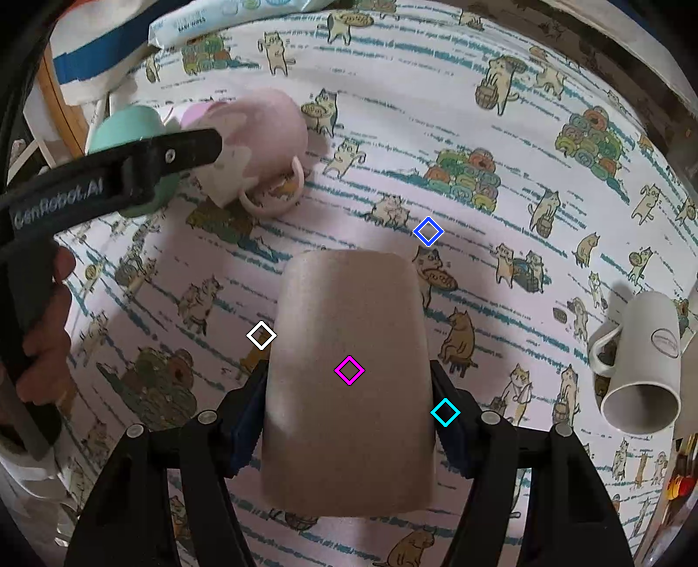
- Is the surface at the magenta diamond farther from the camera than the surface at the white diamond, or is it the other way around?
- The surface at the white diamond lies farther out.
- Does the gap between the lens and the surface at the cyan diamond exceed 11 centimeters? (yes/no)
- no
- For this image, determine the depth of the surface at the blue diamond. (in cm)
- The depth is 20.6 centimeters.
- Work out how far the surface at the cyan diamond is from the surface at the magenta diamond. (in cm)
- Around 3.7 centimeters.
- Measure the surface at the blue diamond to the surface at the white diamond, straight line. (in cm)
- Somewhere around 14.8 centimeters.
